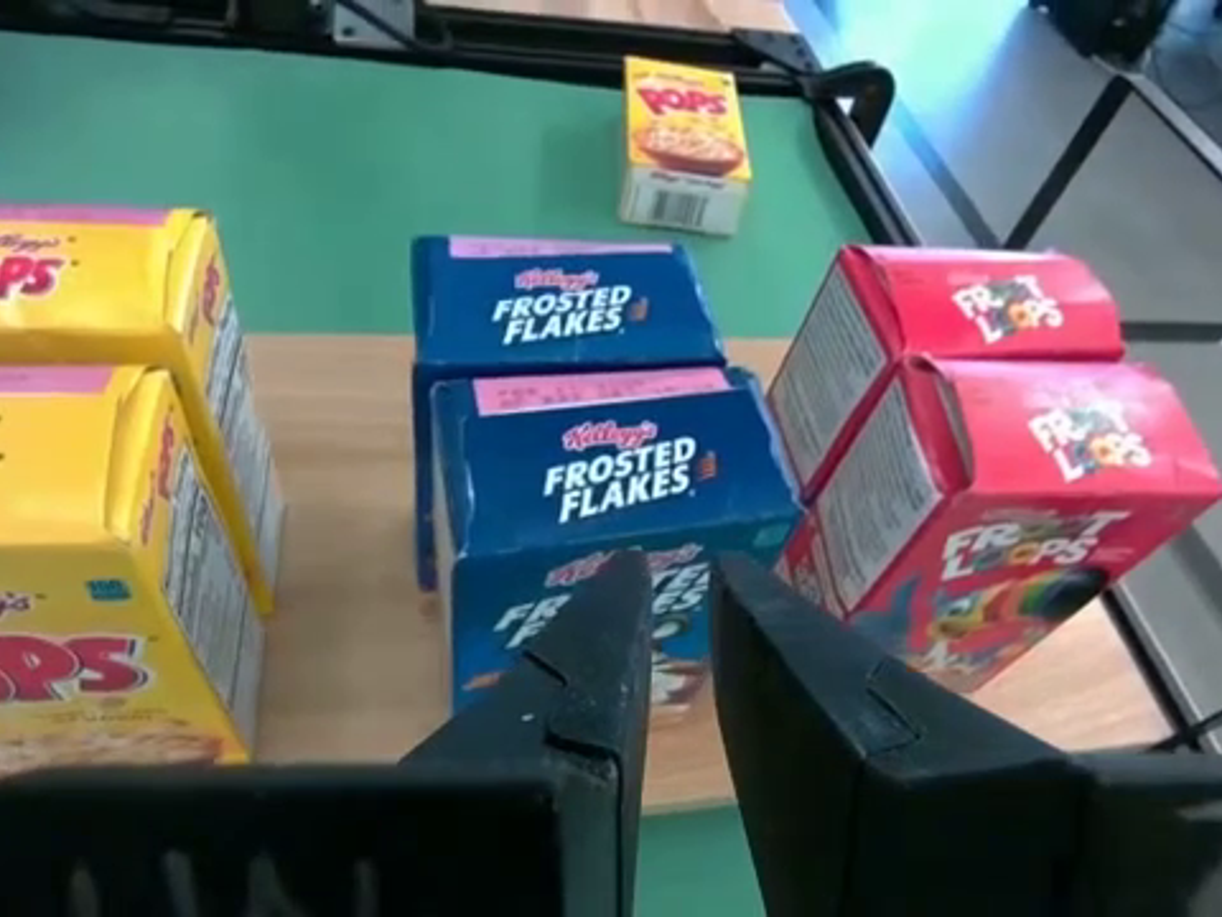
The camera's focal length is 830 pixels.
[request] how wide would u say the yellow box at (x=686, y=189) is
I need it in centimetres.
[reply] 7.1 centimetres
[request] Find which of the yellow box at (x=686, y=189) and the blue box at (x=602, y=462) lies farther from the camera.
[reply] The yellow box
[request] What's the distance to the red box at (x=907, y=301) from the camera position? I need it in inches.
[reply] 8.2 inches
